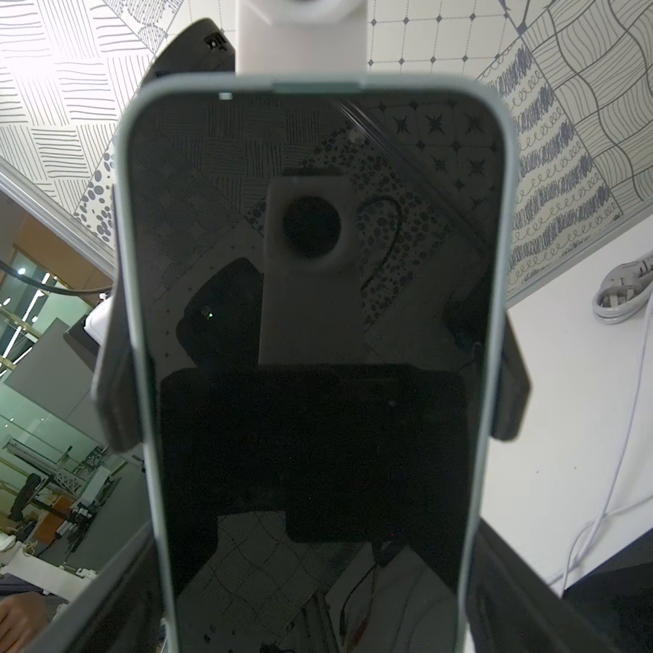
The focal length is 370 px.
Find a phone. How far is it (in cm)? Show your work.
Location: (317, 204)
Edge pixels: (136, 370), (496, 370)
Apparent size = 496 - 136 = 360 px
True size ≈ 7.3 cm
Depth = focal length * true size / apparent size = 370 * 7.3 / 360 = 7.5 cm
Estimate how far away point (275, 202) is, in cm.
7.0
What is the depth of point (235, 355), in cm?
7.6
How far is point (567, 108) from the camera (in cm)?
50.5
